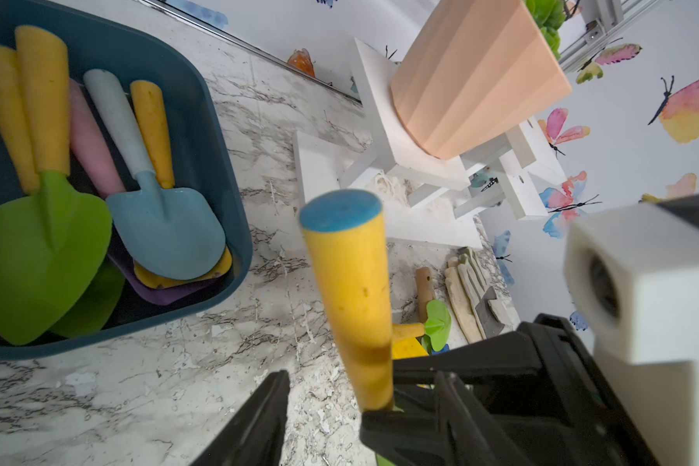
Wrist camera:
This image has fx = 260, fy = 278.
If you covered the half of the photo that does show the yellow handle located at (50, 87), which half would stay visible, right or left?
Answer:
Right.
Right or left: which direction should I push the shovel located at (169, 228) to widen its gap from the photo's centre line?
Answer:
Left.
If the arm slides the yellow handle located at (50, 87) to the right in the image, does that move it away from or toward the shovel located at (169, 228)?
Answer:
Toward.
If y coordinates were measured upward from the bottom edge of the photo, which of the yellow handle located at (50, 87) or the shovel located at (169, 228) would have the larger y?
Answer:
The yellow handle.
